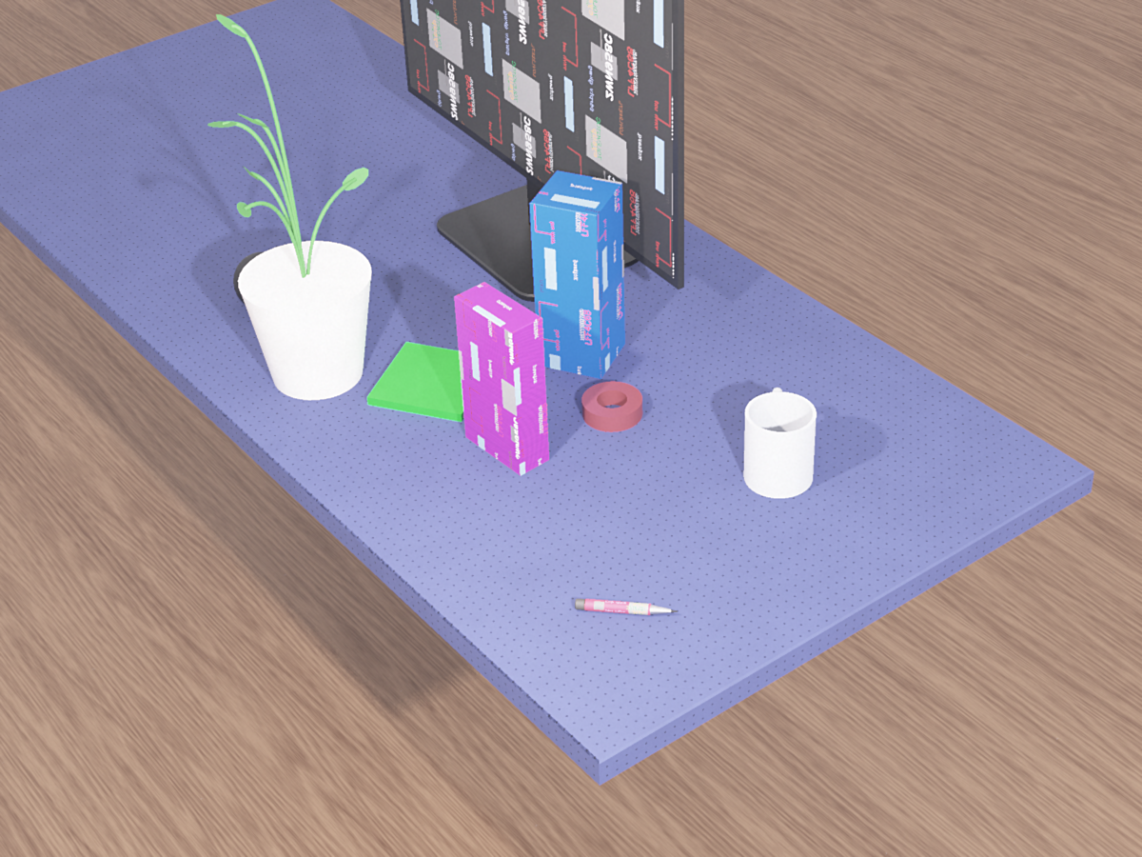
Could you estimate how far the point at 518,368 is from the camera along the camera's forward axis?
1958mm

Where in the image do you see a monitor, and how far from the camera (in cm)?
(560, 114), 222.2 cm

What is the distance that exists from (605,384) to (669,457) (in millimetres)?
123

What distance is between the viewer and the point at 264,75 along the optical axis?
1.971 metres

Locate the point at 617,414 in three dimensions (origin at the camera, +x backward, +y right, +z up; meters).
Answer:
(-2.080, 0.048, 0.014)

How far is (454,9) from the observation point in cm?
234.1

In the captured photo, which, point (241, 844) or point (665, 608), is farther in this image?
point (241, 844)

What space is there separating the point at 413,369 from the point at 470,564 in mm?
320

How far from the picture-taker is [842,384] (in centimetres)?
214.2

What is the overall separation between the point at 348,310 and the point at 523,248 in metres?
0.339

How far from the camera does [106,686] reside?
2861 mm

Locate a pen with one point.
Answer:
[620, 607]

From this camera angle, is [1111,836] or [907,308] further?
[907,308]

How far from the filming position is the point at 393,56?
279.2cm

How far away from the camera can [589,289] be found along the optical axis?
209.9 cm

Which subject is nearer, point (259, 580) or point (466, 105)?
point (466, 105)

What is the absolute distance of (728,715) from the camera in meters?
2.773

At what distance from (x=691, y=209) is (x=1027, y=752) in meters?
1.482

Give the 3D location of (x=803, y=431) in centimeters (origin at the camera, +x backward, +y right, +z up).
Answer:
(-195.2, 22.6, -0.3)
